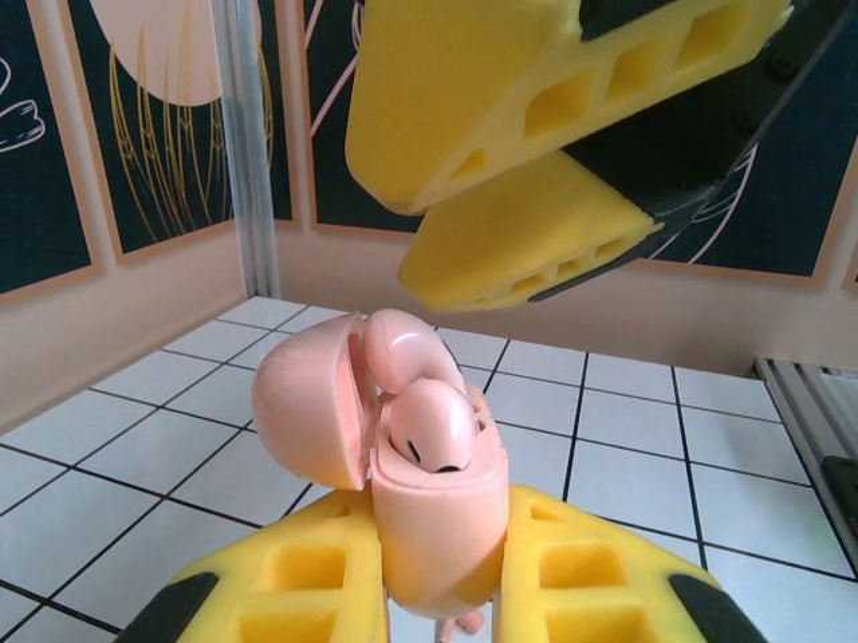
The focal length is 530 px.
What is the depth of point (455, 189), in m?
0.081
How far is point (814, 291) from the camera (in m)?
0.621
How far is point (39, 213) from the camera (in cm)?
53.2
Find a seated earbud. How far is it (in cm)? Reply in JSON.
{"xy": [433, 421], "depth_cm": 7.4}
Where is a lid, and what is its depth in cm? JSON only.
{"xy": [314, 385], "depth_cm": 7.2}
